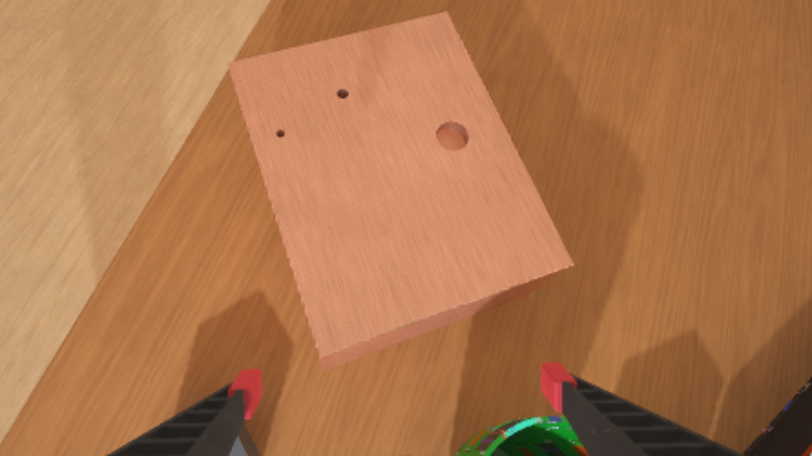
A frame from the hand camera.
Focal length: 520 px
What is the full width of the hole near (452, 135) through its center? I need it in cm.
2
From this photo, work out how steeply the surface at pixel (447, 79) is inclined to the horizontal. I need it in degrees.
0
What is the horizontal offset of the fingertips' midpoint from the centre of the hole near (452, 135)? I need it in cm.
13
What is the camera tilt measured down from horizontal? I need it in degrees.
69
